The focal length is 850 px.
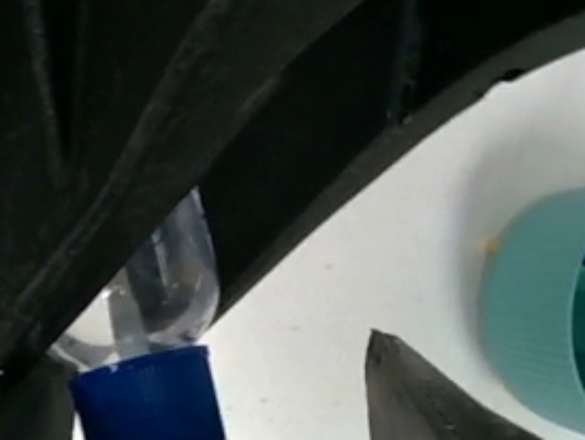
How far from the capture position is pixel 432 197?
19.96 inches

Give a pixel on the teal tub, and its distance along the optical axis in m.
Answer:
(549, 312), 0.438 m

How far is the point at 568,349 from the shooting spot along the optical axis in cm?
42.7

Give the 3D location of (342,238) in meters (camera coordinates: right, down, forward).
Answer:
(0.028, 0.011, 0.483)

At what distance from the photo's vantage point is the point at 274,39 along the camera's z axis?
0.308ft

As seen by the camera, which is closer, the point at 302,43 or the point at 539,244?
the point at 302,43

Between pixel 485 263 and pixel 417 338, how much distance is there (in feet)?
0.213

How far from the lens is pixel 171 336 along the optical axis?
0.432ft

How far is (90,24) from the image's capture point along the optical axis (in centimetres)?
10.9

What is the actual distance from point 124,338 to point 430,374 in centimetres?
4.6

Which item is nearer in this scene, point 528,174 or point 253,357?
point 253,357

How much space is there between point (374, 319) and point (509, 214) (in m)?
0.112

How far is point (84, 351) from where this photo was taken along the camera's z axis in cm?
12.7

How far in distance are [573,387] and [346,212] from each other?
152 mm

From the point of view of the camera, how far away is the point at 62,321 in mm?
120

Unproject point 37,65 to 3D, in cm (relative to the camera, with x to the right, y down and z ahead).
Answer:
(-3.4, -2.0, 11.0)

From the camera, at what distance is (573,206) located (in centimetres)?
47.0
